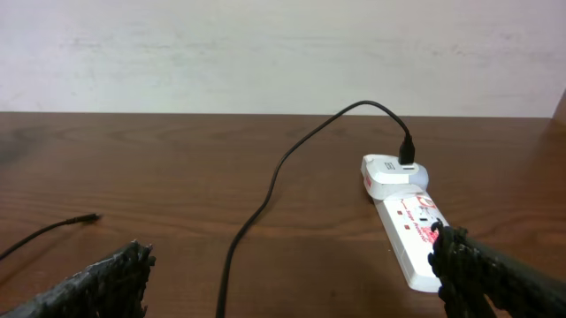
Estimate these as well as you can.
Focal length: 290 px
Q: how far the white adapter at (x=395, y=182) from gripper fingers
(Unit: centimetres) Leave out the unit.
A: 26.4
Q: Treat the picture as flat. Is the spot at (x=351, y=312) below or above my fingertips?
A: below
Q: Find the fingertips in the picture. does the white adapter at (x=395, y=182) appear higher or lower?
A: higher
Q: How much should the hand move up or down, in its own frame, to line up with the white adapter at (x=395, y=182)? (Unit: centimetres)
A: down 8.9
